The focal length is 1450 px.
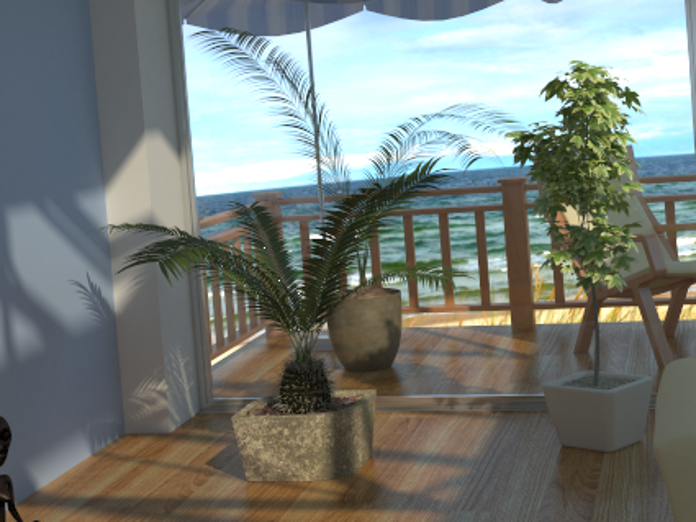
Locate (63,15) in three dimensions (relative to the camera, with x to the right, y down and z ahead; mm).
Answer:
(-1131, -976, 5661)

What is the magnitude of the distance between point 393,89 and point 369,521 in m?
2.11

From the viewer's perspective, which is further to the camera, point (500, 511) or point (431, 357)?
point (431, 357)

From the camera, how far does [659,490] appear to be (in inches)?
191

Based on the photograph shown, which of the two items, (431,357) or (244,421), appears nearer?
(244,421)

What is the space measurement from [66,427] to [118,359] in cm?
60

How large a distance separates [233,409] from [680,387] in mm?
3385

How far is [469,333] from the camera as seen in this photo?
20.3 feet

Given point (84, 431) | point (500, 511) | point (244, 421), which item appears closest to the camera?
point (500, 511)

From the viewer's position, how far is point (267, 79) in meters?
6.23

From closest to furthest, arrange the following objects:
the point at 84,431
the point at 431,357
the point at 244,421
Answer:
1. the point at 244,421
2. the point at 84,431
3. the point at 431,357

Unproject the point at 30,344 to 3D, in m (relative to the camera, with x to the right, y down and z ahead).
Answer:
(-1.16, 0.31, 5.27)

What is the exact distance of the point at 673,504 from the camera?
9.59 ft

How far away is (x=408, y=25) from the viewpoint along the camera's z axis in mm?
6071

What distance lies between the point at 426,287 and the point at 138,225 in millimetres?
1369

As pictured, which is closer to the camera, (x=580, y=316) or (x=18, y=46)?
(x=18, y=46)

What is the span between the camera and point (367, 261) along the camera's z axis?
20.5ft

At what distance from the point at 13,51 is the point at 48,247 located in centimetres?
76

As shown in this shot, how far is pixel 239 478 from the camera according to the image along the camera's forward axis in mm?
5291

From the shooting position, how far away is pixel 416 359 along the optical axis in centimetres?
625

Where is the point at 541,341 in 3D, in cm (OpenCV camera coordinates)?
(79, 33, 612)

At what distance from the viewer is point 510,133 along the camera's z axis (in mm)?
5443

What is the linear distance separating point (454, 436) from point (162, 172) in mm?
1635
